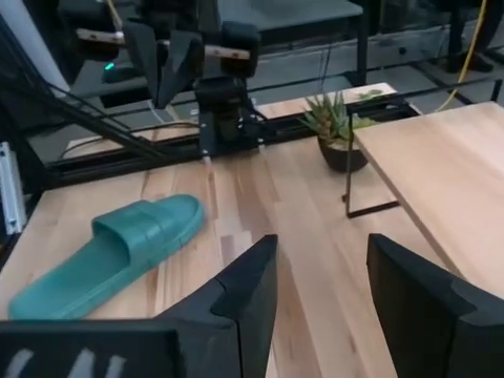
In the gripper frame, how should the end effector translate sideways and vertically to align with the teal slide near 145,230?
left by 21 cm and down by 15 cm

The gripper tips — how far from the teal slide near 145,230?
approximately 40 cm

